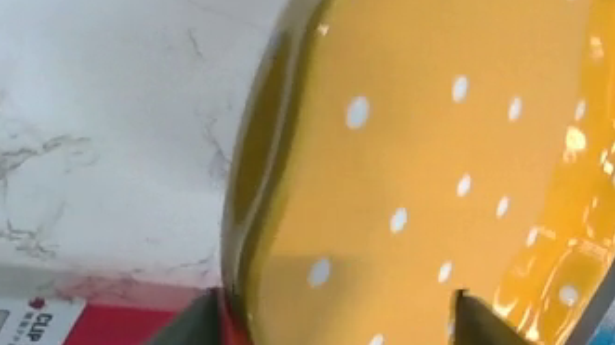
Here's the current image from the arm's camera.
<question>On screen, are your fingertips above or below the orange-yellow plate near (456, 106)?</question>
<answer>below</answer>
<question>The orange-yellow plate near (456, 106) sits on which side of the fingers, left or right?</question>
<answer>right</answer>
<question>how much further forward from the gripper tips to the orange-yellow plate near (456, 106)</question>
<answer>about 61 millimeters</answer>
